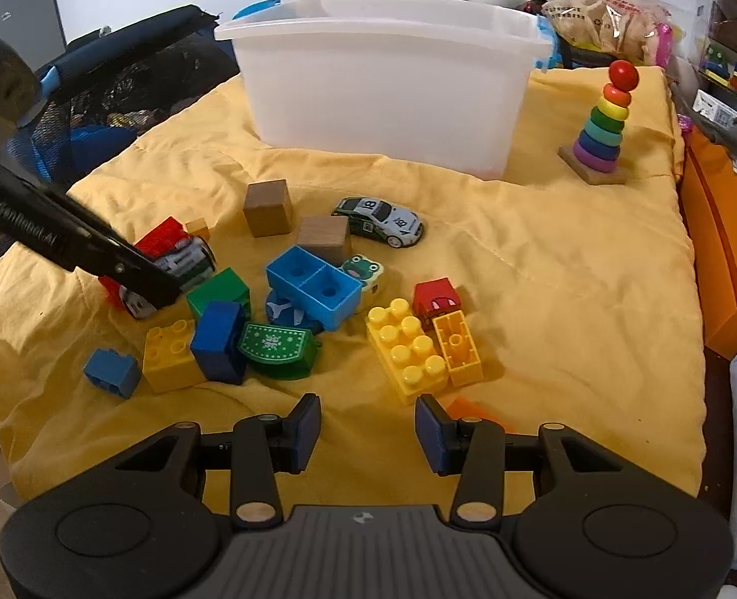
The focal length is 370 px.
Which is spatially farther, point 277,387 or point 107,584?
point 277,387

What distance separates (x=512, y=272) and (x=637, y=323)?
92mm

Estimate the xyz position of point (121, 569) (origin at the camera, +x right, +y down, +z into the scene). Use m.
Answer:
(-0.034, 0.036, 0.032)

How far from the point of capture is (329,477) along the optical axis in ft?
0.494

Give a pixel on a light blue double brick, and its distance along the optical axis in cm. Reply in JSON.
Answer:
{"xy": [316, 286], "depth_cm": 19.1}

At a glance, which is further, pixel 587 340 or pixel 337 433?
pixel 587 340

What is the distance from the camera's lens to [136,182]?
311 millimetres

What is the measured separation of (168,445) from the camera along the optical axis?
0.075 metres

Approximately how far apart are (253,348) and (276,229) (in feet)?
0.361

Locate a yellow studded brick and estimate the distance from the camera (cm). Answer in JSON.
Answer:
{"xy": [406, 349], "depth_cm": 17.3}

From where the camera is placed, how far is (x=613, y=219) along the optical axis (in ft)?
0.840

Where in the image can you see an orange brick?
[467, 409]

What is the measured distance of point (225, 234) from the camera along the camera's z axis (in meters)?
0.256

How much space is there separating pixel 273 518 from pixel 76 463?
174 mm

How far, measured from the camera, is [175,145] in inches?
14.04

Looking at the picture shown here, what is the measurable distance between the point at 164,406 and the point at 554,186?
0.336 meters

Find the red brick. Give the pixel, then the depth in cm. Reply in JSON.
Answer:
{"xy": [164, 236], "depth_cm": 23.2}

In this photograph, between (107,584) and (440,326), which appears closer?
(107,584)

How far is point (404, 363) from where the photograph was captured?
0.170m

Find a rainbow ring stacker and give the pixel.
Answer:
(603, 127)

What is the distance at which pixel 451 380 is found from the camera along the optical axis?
0.179 m

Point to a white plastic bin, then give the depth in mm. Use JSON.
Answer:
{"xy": [384, 77], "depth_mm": 239}

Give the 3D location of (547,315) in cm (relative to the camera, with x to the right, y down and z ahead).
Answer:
(10.5, 0.9, 20.4)
